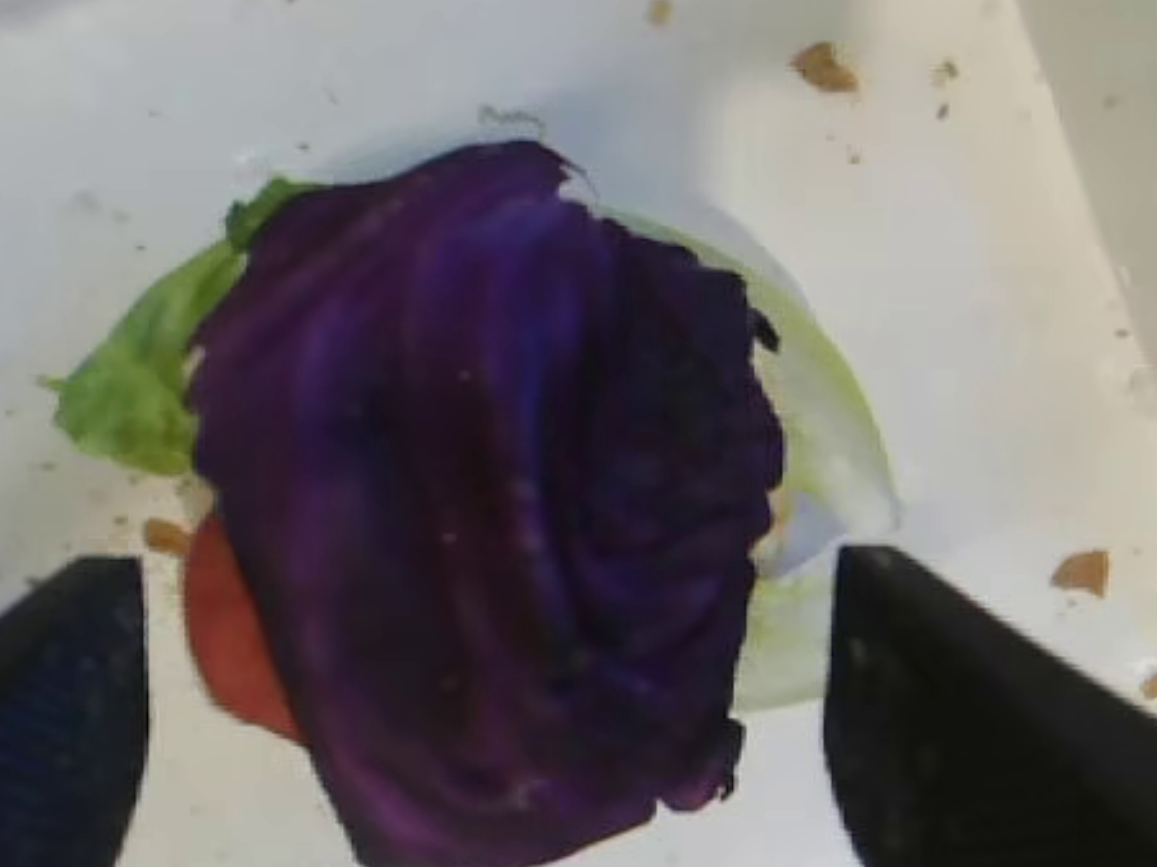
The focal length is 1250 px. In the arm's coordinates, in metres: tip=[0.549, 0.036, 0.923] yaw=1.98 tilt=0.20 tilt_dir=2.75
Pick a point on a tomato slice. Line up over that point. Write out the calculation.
Tomato slice: pixel (224, 622)
Where the gripper would land: (449, 530)
Offset right in the picture ≈ -0.028 m
Offset up in the picture ≈ -0.022 m
Picture right, in the arm's axes = (cos(yaw), sin(yaw)) = (cos(1.98), sin(1.98)) = (-0.398, 0.917)
Picture up, in the arm's axes = (-sin(yaw), cos(yaw)) = (-0.917, -0.398)
Move = offset right × picture right + offset up × picture up = -0.028 × (-0.398, 0.917) + (-0.022) × (-0.917, -0.398) = (0.031, -0.017) m
New position = tip + move = (0.549, 0.036) + (0.031, -0.017) = (0.580, 0.019) m
Length of the move = √(0.031² + (-0.017)²) = 0.035 m
Lined up to begin with (within 0.02 m)? 0.035 ≥ 0.02, so no
